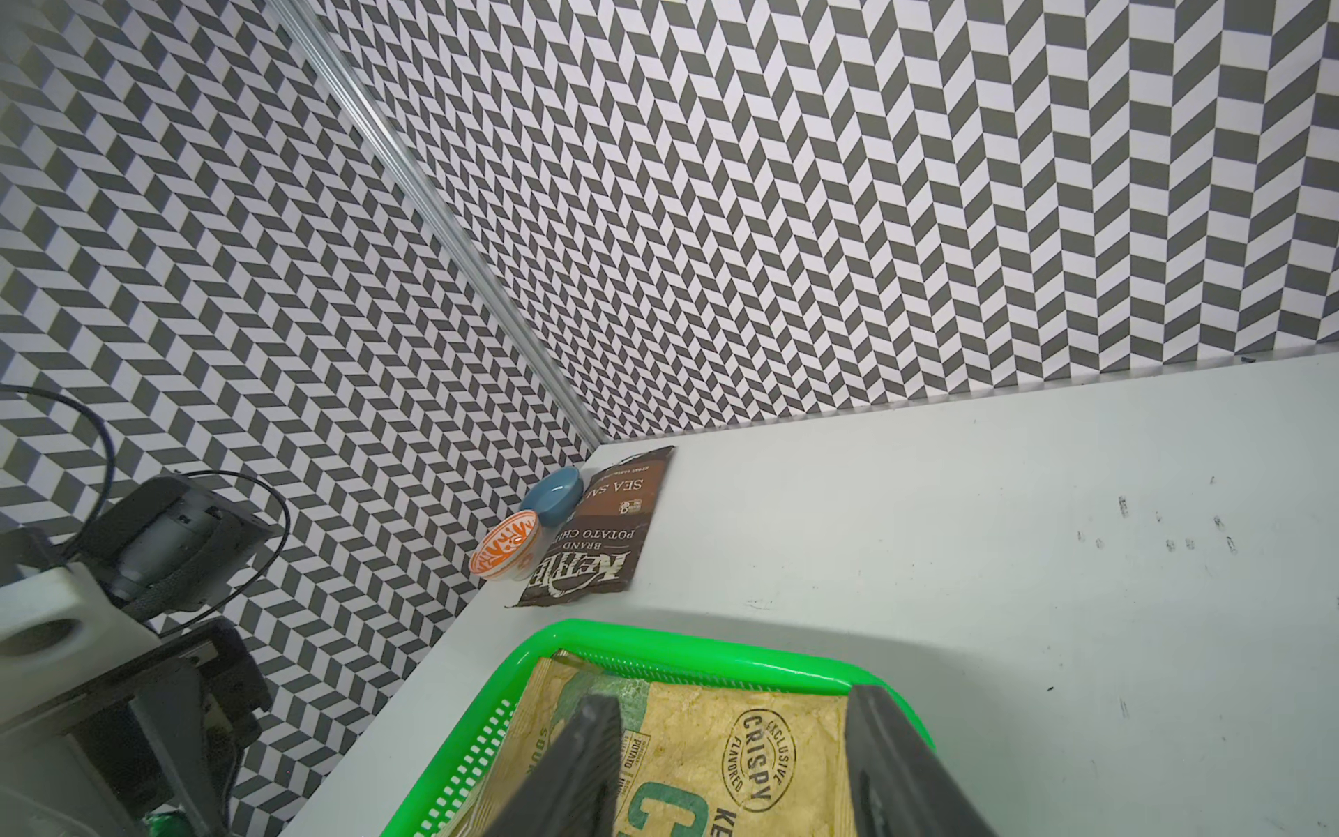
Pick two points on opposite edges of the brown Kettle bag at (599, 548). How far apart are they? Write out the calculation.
Actual span ≈ 26.4 cm
Edge pixels: (565, 603), (662, 448)
Span in pixels = √((662 − 565)² + (603 − 448)²) = 183 px
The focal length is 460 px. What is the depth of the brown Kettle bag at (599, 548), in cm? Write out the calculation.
Depth = focal length × actual span / span in pixels = 460 × 26.4 / 183 = 66.4 cm
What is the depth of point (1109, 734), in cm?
26.9
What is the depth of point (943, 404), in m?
0.532
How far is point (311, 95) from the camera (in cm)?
63.9
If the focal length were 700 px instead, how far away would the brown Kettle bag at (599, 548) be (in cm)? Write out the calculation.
Depth = focal length × actual span / span in pixels = 700 × 26.4 / 183 = 101.0 cm
